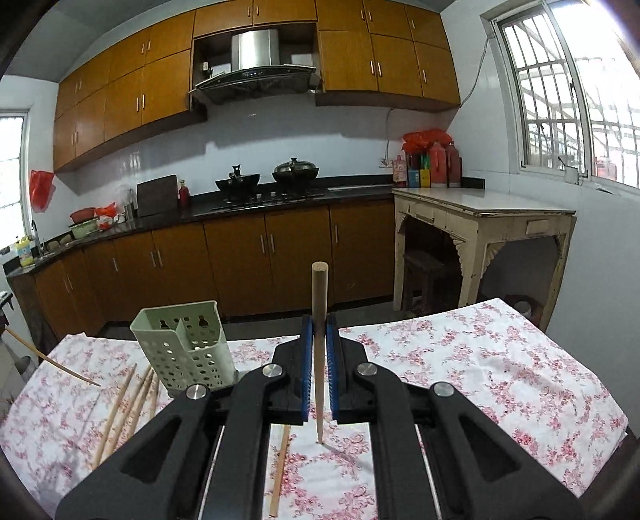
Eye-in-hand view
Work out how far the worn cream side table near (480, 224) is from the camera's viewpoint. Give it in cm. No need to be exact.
Approximately 68 centimeters.
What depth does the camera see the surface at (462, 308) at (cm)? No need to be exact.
Its depth is about 51 centimeters.
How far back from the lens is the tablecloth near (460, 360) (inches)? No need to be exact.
Around 14 inches.
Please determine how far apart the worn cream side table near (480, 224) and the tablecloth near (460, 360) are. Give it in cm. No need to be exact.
The distance is about 52 centimeters.
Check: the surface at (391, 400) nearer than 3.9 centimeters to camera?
Nope.
